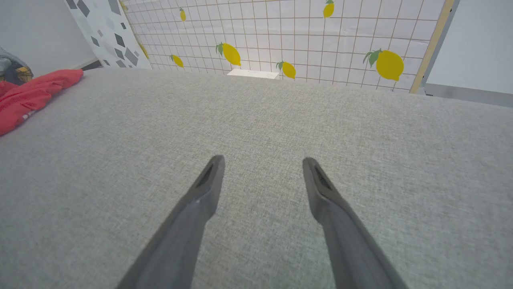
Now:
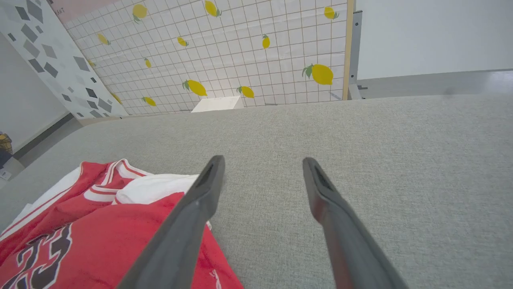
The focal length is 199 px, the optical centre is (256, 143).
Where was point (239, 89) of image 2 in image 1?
[279, 64]
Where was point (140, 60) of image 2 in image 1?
[175, 9]
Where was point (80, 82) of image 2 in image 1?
[110, 25]
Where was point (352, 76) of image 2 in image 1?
[423, 76]
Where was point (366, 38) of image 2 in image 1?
[455, 32]
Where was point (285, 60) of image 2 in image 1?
[347, 38]
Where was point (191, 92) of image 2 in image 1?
[224, 58]
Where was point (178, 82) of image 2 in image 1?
[211, 43]
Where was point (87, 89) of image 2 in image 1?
[116, 35]
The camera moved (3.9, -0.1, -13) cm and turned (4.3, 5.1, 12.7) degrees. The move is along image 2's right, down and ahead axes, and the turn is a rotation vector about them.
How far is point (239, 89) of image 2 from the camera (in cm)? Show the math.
Match in image 1: (279, 64)
Lens distortion: small
Corrected for the turn = (279, 64) rotated by (-4.3, -5.1, -12.7) degrees = (245, 80)
Parallax in y = 80 - 89 = -9 px, too small to triangulate
Estimated depth ~ 93.8 cm
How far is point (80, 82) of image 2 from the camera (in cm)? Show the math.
Match in image 1: (110, 25)
Lens distortion: too large to triangulate
Estimated depth ~ 114.3 cm
